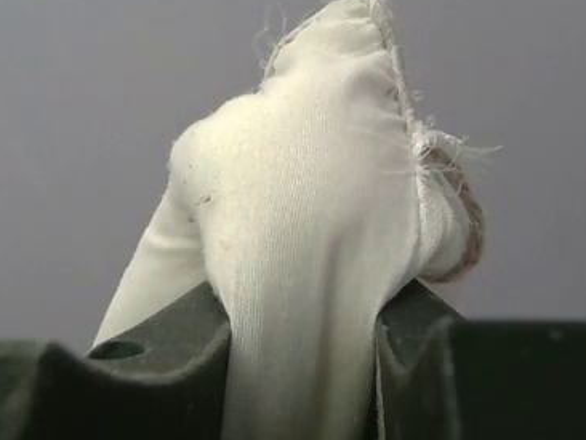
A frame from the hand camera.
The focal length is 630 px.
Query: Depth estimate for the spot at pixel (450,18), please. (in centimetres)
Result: around 53.4 centimetres
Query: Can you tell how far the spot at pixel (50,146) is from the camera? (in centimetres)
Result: around 74.0 centimetres
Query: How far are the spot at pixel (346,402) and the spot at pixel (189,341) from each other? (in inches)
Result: around 1.0 inches
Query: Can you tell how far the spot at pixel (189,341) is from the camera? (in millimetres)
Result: around 87 millimetres
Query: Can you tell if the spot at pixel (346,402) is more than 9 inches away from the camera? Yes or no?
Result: no
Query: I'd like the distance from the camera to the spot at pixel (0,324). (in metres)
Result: around 0.873 metres
